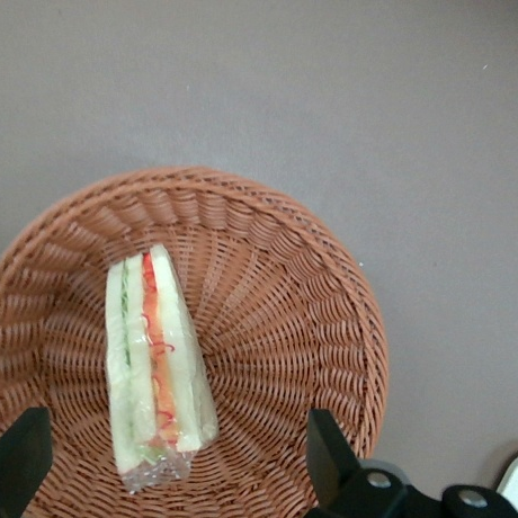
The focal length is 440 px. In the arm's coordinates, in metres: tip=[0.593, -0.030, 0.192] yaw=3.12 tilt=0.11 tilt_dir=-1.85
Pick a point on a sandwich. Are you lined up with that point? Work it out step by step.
Sandwich: pixel (153, 360)
Spot straight below the gripper: (189, 353)
Gap right in the picture ~ -0.021 m
Gap up in the picture ~ -0.002 m
Picture right, in the arm's axes = (cos(yaw), sin(yaw)) = (cos(3.12), sin(3.12)) = (-1.000, 0.022)
Picture up, in the arm's axes = (-sin(yaw), cos(yaw)) = (-0.022, -1.000)
Move = gap right * picture right + gap up * picture up = -0.021 * (-1.000, 0.022) + (-0.002) * (-0.022, -1.000) = (0.021, 0.002) m
New position = tip + move = (0.593, -0.030) + (0.021, 0.002) = (0.614, -0.028) m
Distance to move = sqrt(0.021**2 + 0.002**2) = 0.021 m
Lined up (within 0.02 m)? 0.021 >= 0.02, so no
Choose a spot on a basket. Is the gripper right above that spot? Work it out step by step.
Basket: pixel (302, 293)
Spot straight below the gripper: (189, 353)
Gap right in the picture ~ 0.086 m
Gap up in the picture ~ 0.026 m
Picture right, in the arm's axes = (cos(yaw), sin(yaw)) = (cos(3.12), sin(3.12)) = (-1.000, 0.022)
Picture up, in the arm's axes = (-sin(yaw), cos(yaw)) = (-0.022, -1.000)
Move = gap right * picture right + gap up * picture up = 0.086 * (-1.000, 0.022) + 0.026 * (-0.022, -1.000) = (-0.087, -0.024) m
New position = tip + move = (0.593, -0.030) + (-0.087, -0.024) = (0.506, -0.054) m
Distance to move = sqrt((-0.087)**2 + (-0.024)**2) = 0.090 m
Lined up (within 0.02 m)? 0.090 >= 0.02, so no
